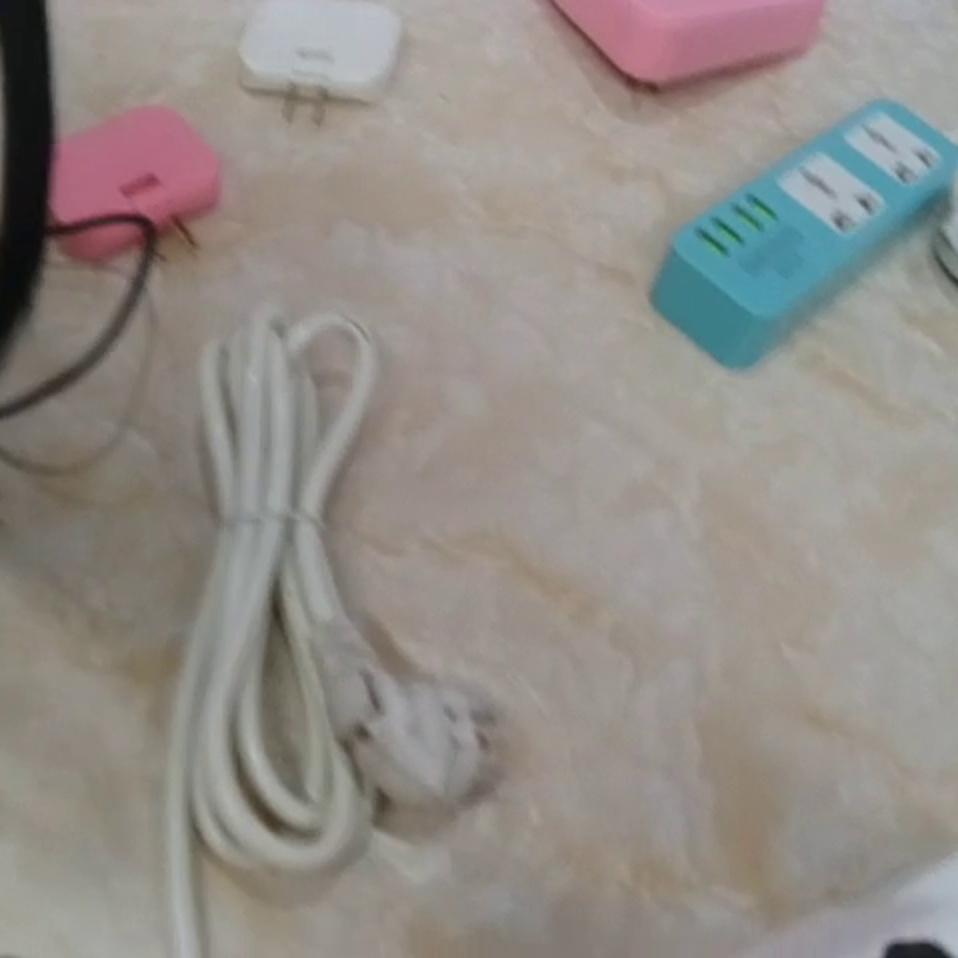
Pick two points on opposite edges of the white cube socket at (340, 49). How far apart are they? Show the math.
Actual size ~ 6.6 cm
Endpoints: (240, 44), (396, 53)
Size in the image = sqrt((396 - 240)**2 + (53 - 44)**2) = 156 px
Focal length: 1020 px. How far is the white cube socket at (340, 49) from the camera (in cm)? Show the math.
Depth = focal length * actual size / size in the image = 1020 * 6.6 / 156 = 43.2 cm
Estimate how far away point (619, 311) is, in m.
0.369
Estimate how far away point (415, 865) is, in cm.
26.3
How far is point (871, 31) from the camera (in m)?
0.490
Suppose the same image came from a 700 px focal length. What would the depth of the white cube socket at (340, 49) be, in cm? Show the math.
Depth = focal length * actual size / size in the image = 700 * 6.6 / 156 = 29.6 cm
